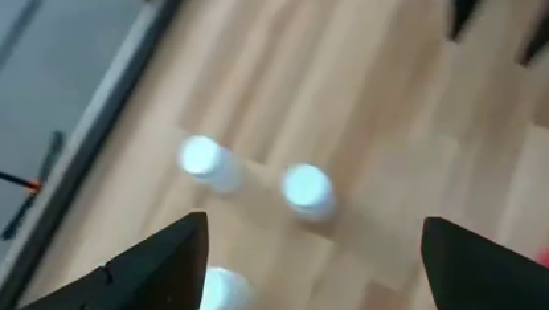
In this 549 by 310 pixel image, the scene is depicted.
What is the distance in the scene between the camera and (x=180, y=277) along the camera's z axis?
0.084 m

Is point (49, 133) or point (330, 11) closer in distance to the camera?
point (330, 11)

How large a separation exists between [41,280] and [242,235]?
22.1cm

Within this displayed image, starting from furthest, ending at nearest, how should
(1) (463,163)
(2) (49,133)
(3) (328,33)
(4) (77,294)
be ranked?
(2) (49,133), (3) (328,33), (1) (463,163), (4) (77,294)

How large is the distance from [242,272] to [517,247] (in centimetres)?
24.9

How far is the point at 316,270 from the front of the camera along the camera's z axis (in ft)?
1.300

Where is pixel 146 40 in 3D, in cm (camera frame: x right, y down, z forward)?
(-15.3, -13.7, 51.7)

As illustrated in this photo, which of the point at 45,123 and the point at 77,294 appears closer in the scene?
the point at 77,294

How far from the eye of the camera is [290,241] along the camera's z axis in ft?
1.345

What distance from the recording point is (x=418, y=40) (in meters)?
0.451

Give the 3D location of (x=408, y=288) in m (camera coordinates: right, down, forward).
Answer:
(0.119, 0.118, 0.375)

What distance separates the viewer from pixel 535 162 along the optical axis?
0.387 metres

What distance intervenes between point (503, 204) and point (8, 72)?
1932 mm

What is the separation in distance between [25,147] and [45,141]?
0.271 ft

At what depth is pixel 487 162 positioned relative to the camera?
39.6 cm

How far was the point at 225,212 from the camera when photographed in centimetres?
43.3

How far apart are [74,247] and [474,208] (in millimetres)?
403

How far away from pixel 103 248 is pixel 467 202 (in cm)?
36.4

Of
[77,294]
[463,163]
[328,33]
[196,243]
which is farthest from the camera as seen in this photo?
[328,33]

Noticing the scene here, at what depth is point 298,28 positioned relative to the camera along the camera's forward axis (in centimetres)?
48.7

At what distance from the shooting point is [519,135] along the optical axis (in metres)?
0.397

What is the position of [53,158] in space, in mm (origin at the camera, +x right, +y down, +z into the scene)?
(-805, 13, 1571)

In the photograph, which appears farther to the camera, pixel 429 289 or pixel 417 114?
pixel 417 114
